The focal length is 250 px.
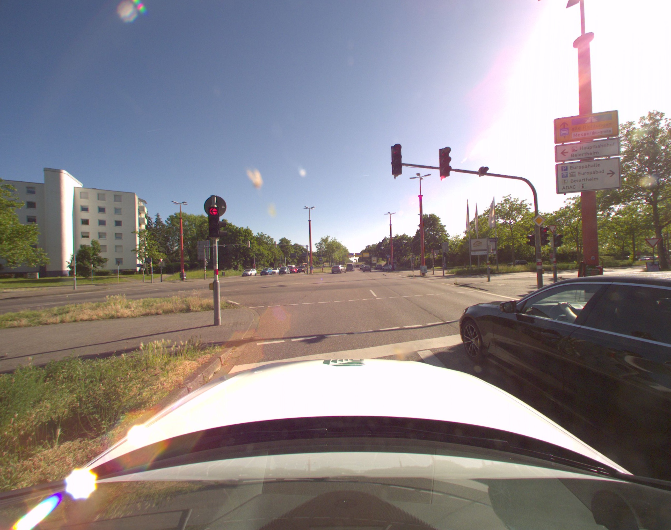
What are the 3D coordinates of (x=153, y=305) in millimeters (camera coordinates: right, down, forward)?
(-7235, 1589, 9710)

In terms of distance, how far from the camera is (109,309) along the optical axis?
29.0 feet

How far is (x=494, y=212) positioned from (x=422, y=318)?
33.4 meters

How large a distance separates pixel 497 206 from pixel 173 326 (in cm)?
4218

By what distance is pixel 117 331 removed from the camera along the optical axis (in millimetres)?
6528

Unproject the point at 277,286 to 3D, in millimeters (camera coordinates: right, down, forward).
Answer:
(-4748, 1746, 19058)

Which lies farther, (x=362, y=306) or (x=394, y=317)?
(x=362, y=306)

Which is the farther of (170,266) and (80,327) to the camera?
(170,266)

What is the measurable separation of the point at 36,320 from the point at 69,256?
60.4m

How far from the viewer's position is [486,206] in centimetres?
3849

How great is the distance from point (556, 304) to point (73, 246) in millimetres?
74648

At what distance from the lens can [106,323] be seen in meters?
7.49

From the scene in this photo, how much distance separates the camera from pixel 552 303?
2904 millimetres

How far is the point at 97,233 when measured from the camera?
53.8 metres

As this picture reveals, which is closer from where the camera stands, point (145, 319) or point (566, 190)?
point (145, 319)

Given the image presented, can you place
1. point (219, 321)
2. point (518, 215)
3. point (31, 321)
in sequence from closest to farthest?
1. point (219, 321)
2. point (31, 321)
3. point (518, 215)

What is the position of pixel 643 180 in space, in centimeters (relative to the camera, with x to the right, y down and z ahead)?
(3123, -842, 2588)

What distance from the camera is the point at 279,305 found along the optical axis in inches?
392

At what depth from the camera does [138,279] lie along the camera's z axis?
4597cm

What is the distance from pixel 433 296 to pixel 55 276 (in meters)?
68.3

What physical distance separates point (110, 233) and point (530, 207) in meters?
78.5

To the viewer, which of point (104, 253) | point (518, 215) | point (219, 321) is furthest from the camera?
point (104, 253)

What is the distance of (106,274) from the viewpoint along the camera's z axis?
50.5m
